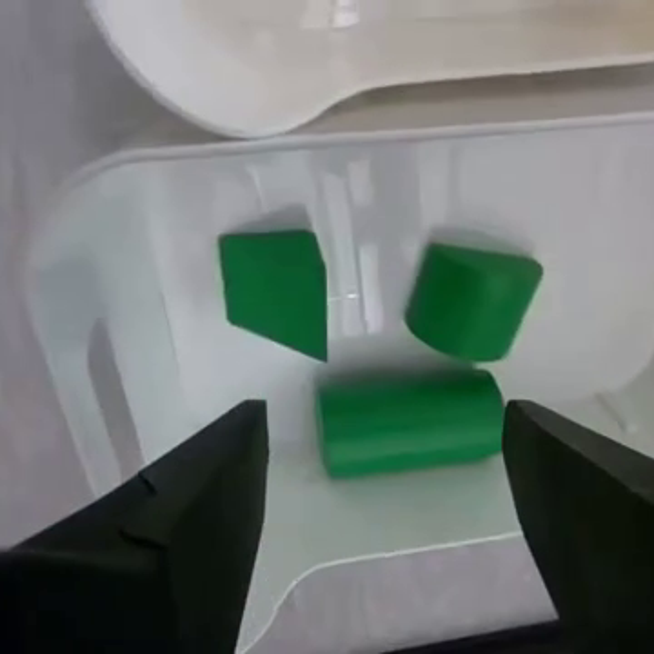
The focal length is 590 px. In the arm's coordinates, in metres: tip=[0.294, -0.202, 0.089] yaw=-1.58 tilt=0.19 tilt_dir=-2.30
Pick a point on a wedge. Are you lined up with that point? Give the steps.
Wedge: pixel (275, 293)
Going straight down, the gripper lands at: (326, 269)
Error right in the picture: about -0.016 m
Error up in the picture: about -0.008 m
Picture right, in the arm's axes = (cos(yaw), sin(yaw)) = (cos(-1.58), sin(-1.58)) = (-0.009, -1.000)
Picture up, in the arm's axes = (-sin(yaw), cos(yaw)) = (1.000, -0.009)
Move = error right * picture right + error up * picture up = -0.016 * (-0.009, -1.000) + (-0.008) * (1.000, -0.009) = (-0.008, 0.016) m
Target = tip + move = (0.294, -0.202) + (-0.008, 0.016) = (0.286, -0.186) m
Length of the move = sqrt((-0.008)^2 + 0.016^2) = 0.018 m
Lined up (within 0.02 m)? 0.018 < 0.02, so yes
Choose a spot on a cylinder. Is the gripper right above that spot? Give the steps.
Cylinder: pixel (409, 422)
Going straight down, the gripper lands at: (326, 269)
Error right in the picture: about 0.028 m
Error up in the picture: about -0.056 m
Picture right, in the arm's axes = (cos(yaw), sin(yaw)) = (cos(-1.58), sin(-1.58)) = (-0.009, -1.000)
Picture up, in the arm's axes = (-sin(yaw), cos(yaw)) = (1.000, -0.009)
Move = error right * picture right + error up * picture up = 0.028 * (-0.009, -1.000) + (-0.056) * (1.000, -0.009) = (-0.056, -0.027) m
Target = tip + move = (0.294, -0.202) + (-0.056, -0.027) = (0.238, -0.229) m
Length of the move = sqrt((-0.056)^2 + (-0.027)^2) = 0.062 m
Lined up (within 0.02 m)? 0.062 >= 0.02, so no
